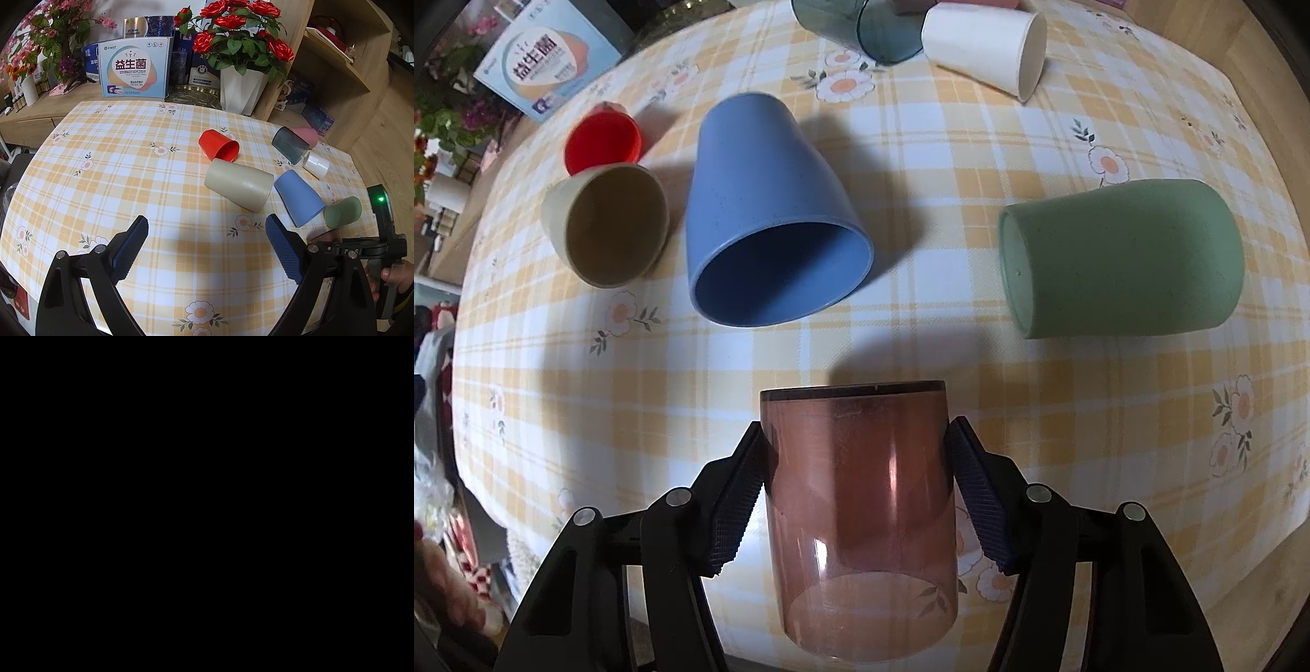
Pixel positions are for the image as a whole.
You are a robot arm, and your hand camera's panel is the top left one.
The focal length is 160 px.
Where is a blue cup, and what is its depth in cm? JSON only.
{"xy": [298, 197], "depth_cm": 25.1}
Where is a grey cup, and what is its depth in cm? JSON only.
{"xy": [290, 145], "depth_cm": 37.4}
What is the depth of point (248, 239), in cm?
24.1
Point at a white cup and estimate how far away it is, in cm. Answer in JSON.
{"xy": [316, 164], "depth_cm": 35.0}
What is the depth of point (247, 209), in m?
0.278
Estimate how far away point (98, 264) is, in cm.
5.4
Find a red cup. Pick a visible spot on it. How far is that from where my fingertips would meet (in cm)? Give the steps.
Where the fingertips would meet: at (205, 213), depth ≈ 13.1 cm
Red cup: at (219, 148), depth ≈ 28.5 cm
Forward = object depth - fingertip depth = 28.5 - 13.1 = 15.4 cm
Right of the fingertips ≈ 2.5 cm
Down from the fingertips ≈ -7.6 cm
Total distance = sqrt(forward^2 + right^2 + down^2) = sqrt(15.4^2 + 2.5^2 + (-7.6)^2) = 17.4 cm
